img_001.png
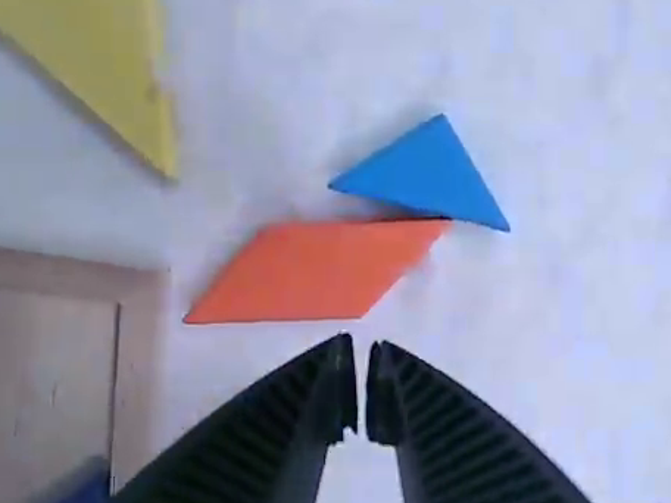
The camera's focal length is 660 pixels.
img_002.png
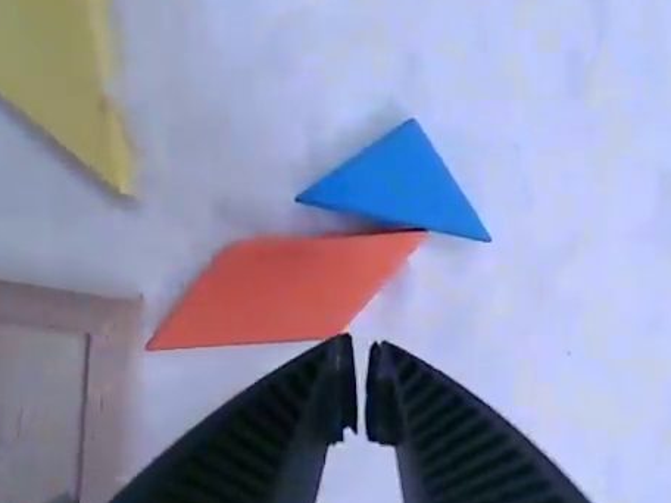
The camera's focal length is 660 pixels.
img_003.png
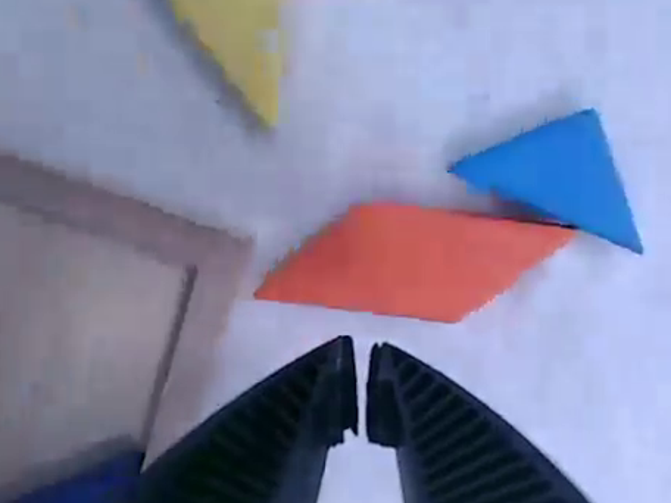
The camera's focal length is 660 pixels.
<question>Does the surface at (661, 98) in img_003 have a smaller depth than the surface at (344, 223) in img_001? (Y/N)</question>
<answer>Y</answer>
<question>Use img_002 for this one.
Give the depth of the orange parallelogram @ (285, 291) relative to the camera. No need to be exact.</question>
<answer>17 cm</answer>
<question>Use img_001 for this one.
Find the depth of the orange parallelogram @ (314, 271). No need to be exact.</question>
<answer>18 cm</answer>
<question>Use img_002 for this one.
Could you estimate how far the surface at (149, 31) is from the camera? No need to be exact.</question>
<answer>16 cm</answer>
